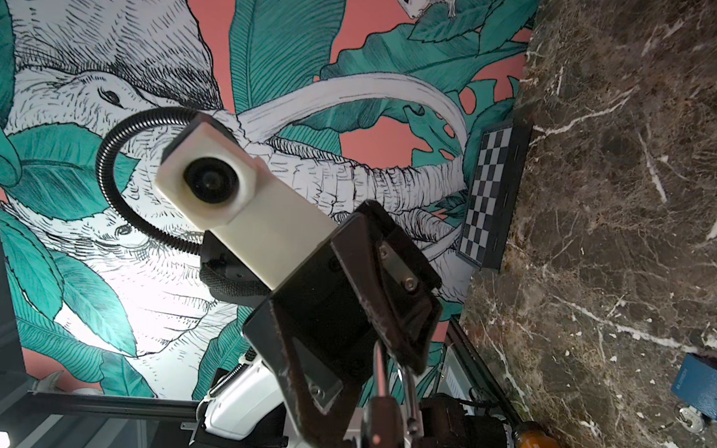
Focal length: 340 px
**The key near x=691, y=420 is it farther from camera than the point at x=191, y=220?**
Yep.

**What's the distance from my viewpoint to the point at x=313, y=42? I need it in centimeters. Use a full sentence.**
The z-distance from the camera to the point at x=313, y=42 is 66.3 centimeters.

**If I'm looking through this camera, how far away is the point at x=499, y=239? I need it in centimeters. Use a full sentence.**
The depth of the point at x=499, y=239 is 59.3 centimeters.

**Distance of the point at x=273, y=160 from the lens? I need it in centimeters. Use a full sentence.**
The distance between the lens and the point at x=273, y=160 is 69.3 centimeters.

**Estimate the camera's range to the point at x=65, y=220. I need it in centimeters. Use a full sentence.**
Looking through the camera, the point at x=65, y=220 is about 68.6 centimeters away.

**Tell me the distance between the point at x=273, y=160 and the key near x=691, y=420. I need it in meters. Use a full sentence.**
The segment joining the point at x=273, y=160 and the key near x=691, y=420 has a length of 0.678 meters.

